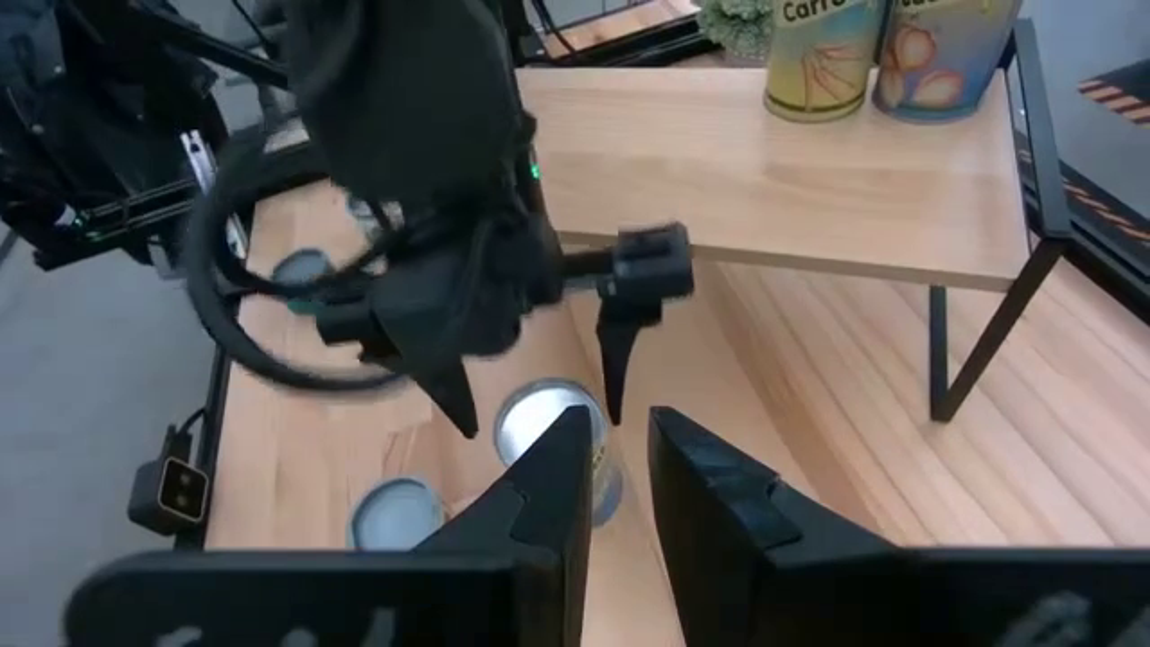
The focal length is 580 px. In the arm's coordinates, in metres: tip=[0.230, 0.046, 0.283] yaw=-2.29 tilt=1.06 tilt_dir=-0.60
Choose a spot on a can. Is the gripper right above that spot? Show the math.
Can: at (823, 38)
Spot straight below the gripper: below the picture
Offset right in the picture ≈ 0.125 m
Offset up in the picture ≈ 0.299 m
Picture right, in the arm's axes = (cos(yaw), sin(yaw)) = (cos(-2.29), sin(-2.29)) = (-0.659, -0.752)
Picture up, in the arm's axes = (-sin(yaw), cos(yaw)) = (0.752, -0.659)
Move = offset right × picture right + offset up × picture up = 0.125 × (-0.659, -0.752) + 0.299 × (0.752, -0.659) = (0.142, -0.291) m
Target = tip + move = (0.230, 0.046) + (0.142, -0.291) = (0.372, -0.245) m
Distance to move = √(0.142² + (-0.291)²) = 0.324 m
Lined up (within 0.02 m)? 0.324 ≥ 0.02, so no
